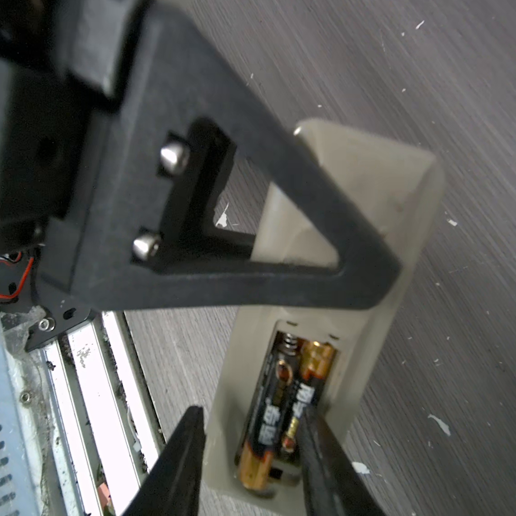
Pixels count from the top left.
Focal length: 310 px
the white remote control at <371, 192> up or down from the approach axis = up
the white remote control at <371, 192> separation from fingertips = 7 cm
